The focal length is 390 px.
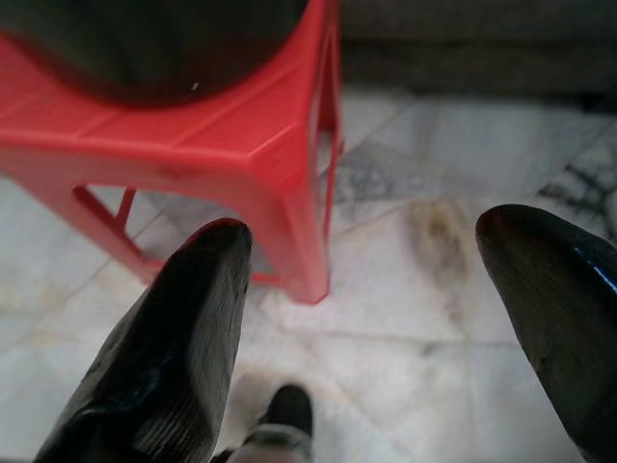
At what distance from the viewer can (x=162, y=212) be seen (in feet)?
2.399

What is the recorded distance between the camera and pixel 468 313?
67.5cm

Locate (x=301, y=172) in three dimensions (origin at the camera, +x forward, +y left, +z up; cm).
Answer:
(28.1, 0.6, 3.8)

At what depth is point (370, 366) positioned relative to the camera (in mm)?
646

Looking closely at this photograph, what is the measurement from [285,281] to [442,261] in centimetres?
32.2

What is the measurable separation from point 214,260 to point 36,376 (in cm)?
75.9

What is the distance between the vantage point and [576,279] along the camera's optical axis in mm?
67

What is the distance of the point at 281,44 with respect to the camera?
0.255 m

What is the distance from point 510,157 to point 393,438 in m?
0.596

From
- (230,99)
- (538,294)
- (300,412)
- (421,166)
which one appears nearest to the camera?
(538,294)

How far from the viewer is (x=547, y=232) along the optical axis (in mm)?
76

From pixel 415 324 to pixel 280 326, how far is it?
0.230 metres

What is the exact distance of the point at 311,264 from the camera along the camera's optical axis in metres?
0.465

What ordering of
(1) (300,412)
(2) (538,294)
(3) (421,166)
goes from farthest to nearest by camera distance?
(3) (421,166) → (1) (300,412) → (2) (538,294)

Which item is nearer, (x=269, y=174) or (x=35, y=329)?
(x=269, y=174)

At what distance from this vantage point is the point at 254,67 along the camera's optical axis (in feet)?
0.824

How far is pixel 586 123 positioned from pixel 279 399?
861 mm

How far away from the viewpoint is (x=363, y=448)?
0.609m

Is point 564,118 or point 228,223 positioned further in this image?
point 564,118

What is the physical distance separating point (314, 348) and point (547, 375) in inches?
23.83

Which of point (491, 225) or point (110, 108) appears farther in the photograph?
point (110, 108)

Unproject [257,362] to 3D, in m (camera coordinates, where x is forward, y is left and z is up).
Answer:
(0.649, 0.086, -0.228)

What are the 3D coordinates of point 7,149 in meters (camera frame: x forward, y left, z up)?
(0.283, 0.220, 0.054)
